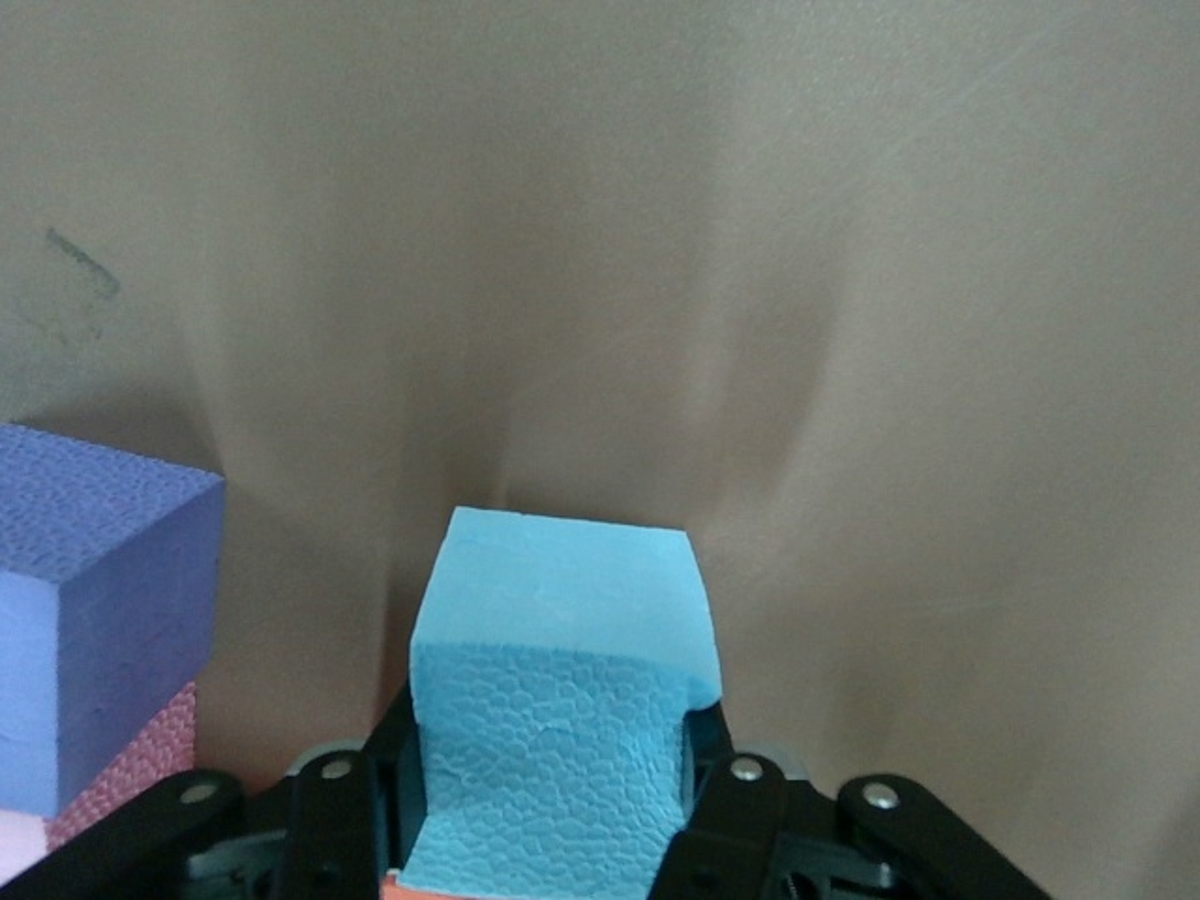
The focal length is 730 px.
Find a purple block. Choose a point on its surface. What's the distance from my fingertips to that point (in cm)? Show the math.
Where the fingertips would meet: at (560, 732), depth ~ 16.4 cm
Purple block: at (92, 582), depth ~ 14.7 cm
Ahead = object depth - fingertip depth = 14.7 - 16.4 = -1.7 cm
Right of the fingertips ~ -9.4 cm
Down from the fingertips ~ -3.7 cm
Total distance = sqrt(ahead**2 + right**2 + down**2) = sqrt((-1.7)**2 + (-9.4)**2 + (-3.7)**2) = 10.2 cm
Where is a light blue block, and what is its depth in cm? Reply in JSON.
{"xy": [563, 713], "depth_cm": 13.3}
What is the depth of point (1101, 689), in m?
0.197
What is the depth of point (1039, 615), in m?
0.191
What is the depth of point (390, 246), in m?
0.171
